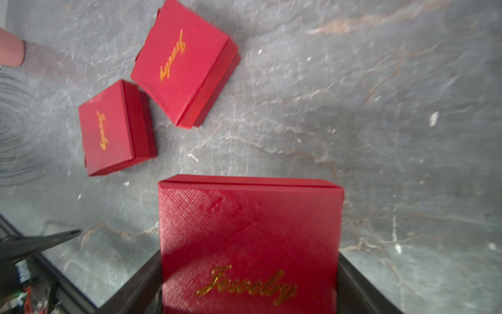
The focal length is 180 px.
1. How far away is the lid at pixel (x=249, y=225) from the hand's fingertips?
3.0 cm.
